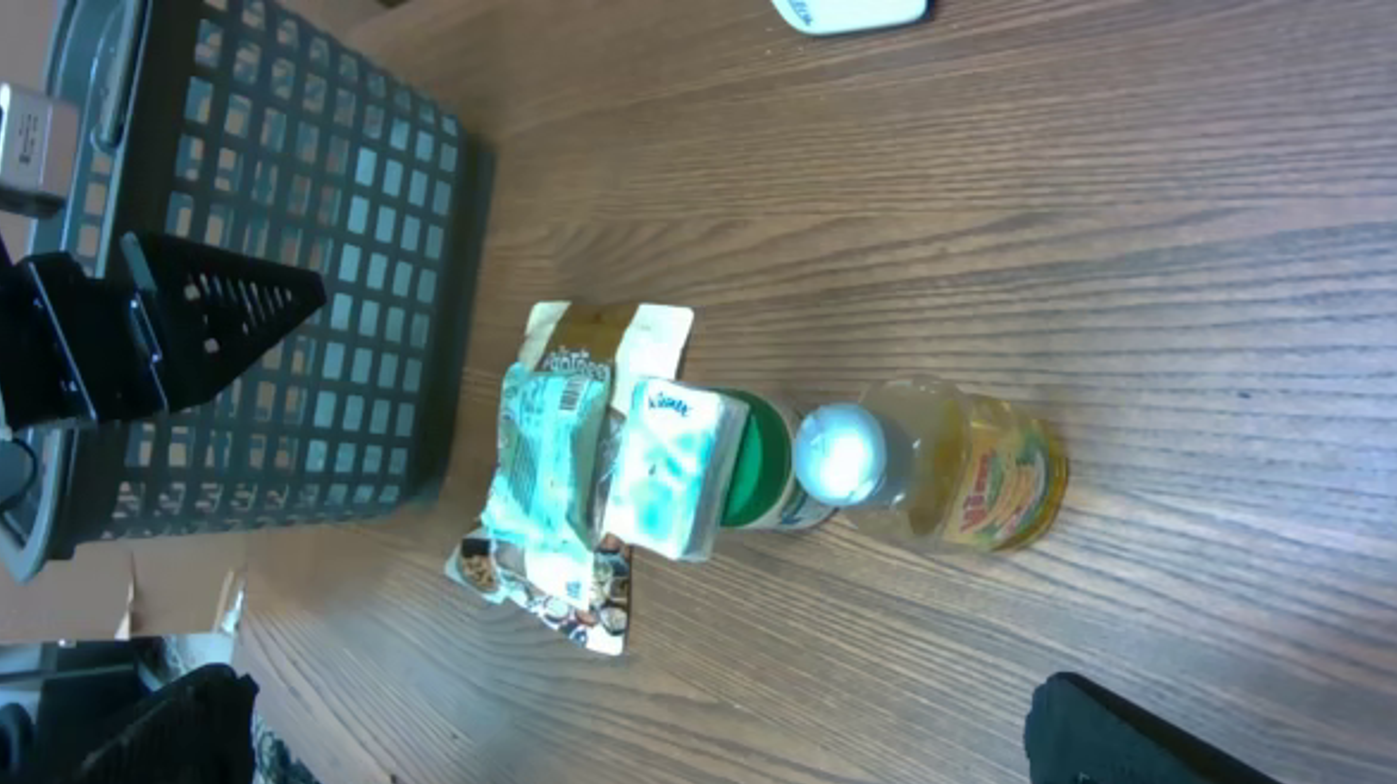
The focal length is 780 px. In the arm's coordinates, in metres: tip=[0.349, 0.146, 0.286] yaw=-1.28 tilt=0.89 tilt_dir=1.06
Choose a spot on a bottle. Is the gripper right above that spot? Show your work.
Bottle: at (930, 461)
Going straight down, the gripper lands at: (1126, 603)
Gap right in the picture ≈ -0.028 m
Gap up in the picture ≈ 0.048 m
Picture right, in the arm's axes = (cos(yaw), sin(yaw)) = (cos(-1.28), sin(-1.28)) = (0.287, -0.958)
Picture up, in the arm's axes = (-sin(yaw), cos(yaw)) = (0.958, 0.287)
Move = gap right × picture right + gap up × picture up = -0.028 × (0.287, -0.958) + 0.048 × (0.958, 0.287) = (0.038, 0.041) m
Goal = tip + move = (0.349, 0.146) + (0.038, 0.041) = (0.387, 0.187) m
Distance to move = √(0.038² + 0.041²) = 0.056 m
Lined up (within 0.02 m)? 0.056 ≥ 0.02, so no
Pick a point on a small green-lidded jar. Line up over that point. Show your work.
Small green-lidded jar: at (771, 504)
Going straight down, the gripper lands at: (1126, 603)
Gap right in the picture ≈ -0.132 m
Gap up in the picture ≈ 0.043 m
Picture right, in the arm's axes = (cos(yaw), sin(yaw)) = (cos(-1.28), sin(-1.28)) = (0.287, -0.958)
Picture up, in the arm's axes = (-sin(yaw), cos(yaw)) = (0.958, 0.287)
Move = gap right × picture right + gap up × picture up = -0.132 × (0.287, -0.958) + 0.043 × (0.958, 0.287) = (0.003, 0.139) m
Goal = tip + move = (0.349, 0.146) + (0.003, 0.139) = (0.352, 0.285) m
Distance to move = √(0.003² + 0.139²) = 0.139 m
Lined up to begin with (within 0.02 m)? 0.139 ≥ 0.02, so no
